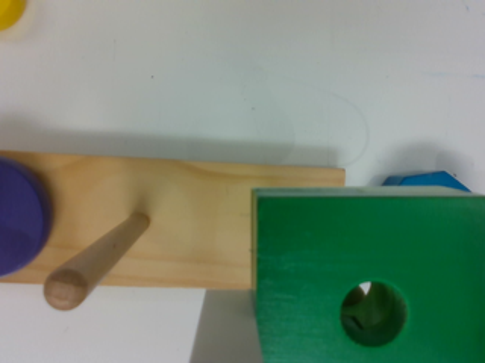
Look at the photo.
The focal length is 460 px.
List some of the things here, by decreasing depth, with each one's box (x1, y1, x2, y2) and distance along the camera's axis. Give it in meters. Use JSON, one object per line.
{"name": "blue block", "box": [383, 171, 470, 192], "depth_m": 0.321}
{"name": "wooden peg board", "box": [0, 151, 344, 289], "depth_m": 0.315}
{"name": "purple round block", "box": [0, 157, 52, 277], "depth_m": 0.288}

